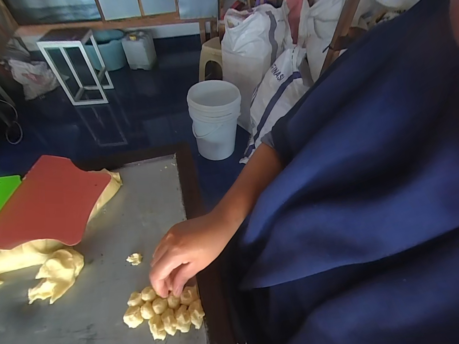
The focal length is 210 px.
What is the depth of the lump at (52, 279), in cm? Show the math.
Opposite edges: (61, 249), (31, 304)
Actual size ≈ 9.8 cm
Size in the image = √((61 − 31)² + (304 − 249)²) = 63 px
Distance from the camera = focal length × actual size ÷ size in the image = 210 × 9.8 ÷ 63 = 32.7 cm
